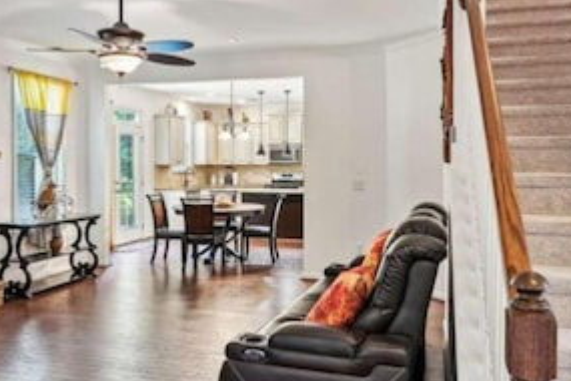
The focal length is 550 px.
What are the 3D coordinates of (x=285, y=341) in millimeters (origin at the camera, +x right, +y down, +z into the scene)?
(-2, 662, 2449)

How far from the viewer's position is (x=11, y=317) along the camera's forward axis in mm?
4981

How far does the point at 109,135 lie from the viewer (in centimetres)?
806

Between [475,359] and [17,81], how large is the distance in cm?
598

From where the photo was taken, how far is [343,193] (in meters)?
6.60

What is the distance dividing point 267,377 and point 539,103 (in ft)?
6.78

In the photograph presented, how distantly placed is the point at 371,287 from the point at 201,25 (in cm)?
373

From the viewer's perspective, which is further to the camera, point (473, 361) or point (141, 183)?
point (141, 183)

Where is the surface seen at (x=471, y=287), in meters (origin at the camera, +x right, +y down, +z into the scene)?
(0.66, 0.34, 1.98)

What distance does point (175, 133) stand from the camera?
407 inches

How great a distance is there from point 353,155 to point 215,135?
524cm

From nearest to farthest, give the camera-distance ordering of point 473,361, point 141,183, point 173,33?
point 473,361 < point 173,33 < point 141,183

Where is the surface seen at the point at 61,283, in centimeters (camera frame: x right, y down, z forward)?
(-256, 105, 627)

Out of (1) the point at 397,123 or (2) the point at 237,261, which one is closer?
(1) the point at 397,123

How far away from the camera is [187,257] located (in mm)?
7862

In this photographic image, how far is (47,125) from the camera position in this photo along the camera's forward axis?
6.63m

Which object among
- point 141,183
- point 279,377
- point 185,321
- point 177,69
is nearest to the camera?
point 279,377

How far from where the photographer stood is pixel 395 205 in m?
6.30

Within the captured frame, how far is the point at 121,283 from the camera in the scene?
633 cm

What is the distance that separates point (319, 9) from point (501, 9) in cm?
170

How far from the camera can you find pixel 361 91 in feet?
21.3

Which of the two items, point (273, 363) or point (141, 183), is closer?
point (273, 363)

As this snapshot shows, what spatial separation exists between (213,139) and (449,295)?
8571mm
